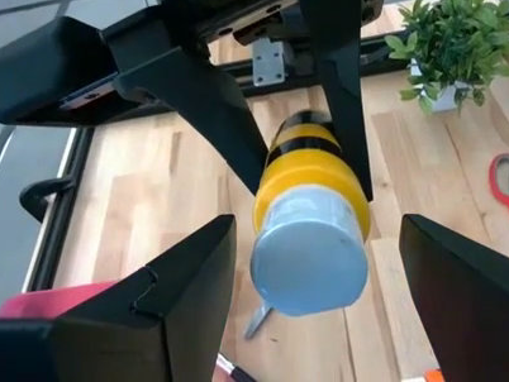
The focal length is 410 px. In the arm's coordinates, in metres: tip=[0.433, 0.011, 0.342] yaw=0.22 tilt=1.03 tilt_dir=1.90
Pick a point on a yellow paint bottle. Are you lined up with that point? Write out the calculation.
Yellow paint bottle: at (312, 209)
Where the gripper would land, going straight down: (321, 229)
Gap right in the picture ≈ -0.001 m
Gap up in the picture ≈ -0.002 m
Picture right, in the arm's axes = (cos(yaw), sin(yaw)) = (cos(0.22), sin(0.22)) = (0.976, 0.218)
Picture up, in the arm's axes = (-sin(yaw), cos(yaw)) = (-0.218, 0.976)
Move = gap right · picture right + gap up · picture up = -0.001 · (0.976, 0.218) + (-0.002) · (-0.218, 0.976) = (-0.001, -0.002) m
Target = tip + move = (0.433, 0.011) + (-0.001, -0.002) = (0.432, 0.009) m
Length of the move = √((-0.001)² + (-0.002)²) = 0.002 m
Lined up (within 0.02 m)? 0.002 < 0.02, so yes
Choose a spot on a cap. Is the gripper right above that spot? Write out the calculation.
Cap: at (309, 257)
Where the gripper would land, going straight down: (321, 229)
Gap right in the picture ≈ -0.003 m
Gap up in the picture ≈ -0.012 m
Picture right, in the arm's axes = (cos(yaw), sin(yaw)) = (cos(0.22), sin(0.22)) = (0.976, 0.218)
Picture up, in the arm's axes = (-sin(yaw), cos(yaw)) = (-0.218, 0.976)
Move = gap right · picture right + gap up · picture up = -0.003 · (0.976, 0.218) + (-0.012) · (-0.218, 0.976) = (0.000, -0.012) m
Target = tip + move = (0.433, 0.011) + (0.000, -0.012) = (0.433, -0.001) m
Length of the move = √(0.000² + (-0.012)²) = 0.012 m
Lined up (within 0.02 m)? 0.012 < 0.02, so yes
